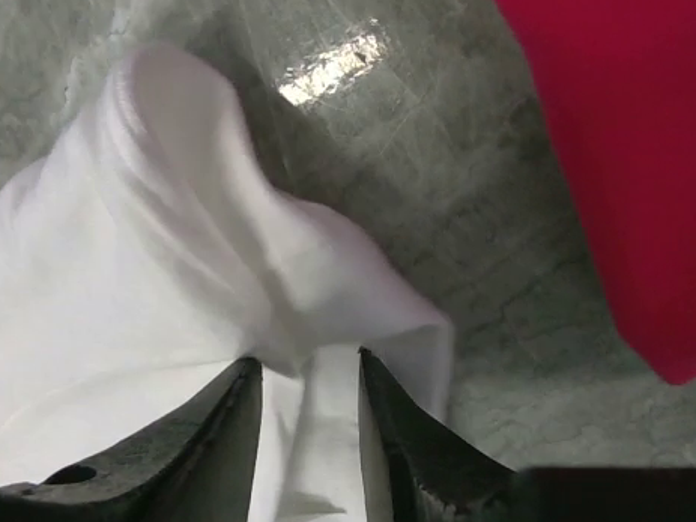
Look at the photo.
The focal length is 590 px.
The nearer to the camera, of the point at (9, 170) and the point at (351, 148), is the point at (351, 148).
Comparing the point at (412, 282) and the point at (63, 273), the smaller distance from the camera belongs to the point at (412, 282).
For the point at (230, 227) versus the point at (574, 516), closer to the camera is the point at (574, 516).
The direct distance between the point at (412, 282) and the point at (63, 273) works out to 0.104m.
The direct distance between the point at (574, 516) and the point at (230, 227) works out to 0.124m.
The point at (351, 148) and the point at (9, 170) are 0.100m apart.
